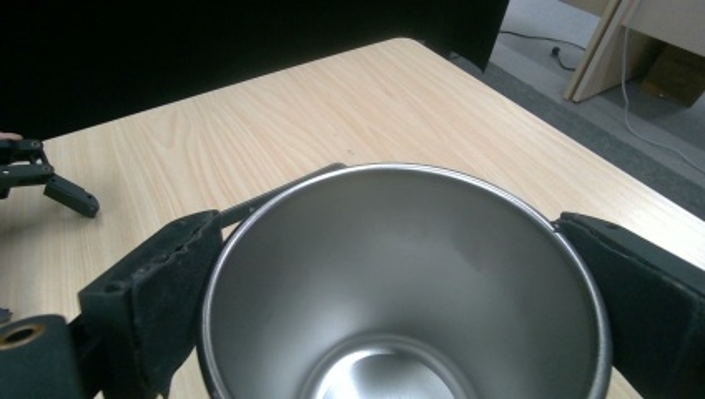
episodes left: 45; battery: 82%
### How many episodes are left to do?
45 episodes

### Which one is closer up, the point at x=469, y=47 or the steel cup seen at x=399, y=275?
the steel cup seen at x=399, y=275

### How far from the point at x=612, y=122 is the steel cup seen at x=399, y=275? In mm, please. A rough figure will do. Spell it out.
one thousand seven hundred fifty-two millimetres

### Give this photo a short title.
Gripper holding a metal cup

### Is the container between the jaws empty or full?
Empty

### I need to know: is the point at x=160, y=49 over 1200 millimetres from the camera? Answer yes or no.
no

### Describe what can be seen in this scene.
A shiny metal cup is held between the dark jaws of a gripper over a light wood table. Part of another dark gripper shows at the left edge. Behind the table are a black area, a grey floor with cables and part of some pale furniture.

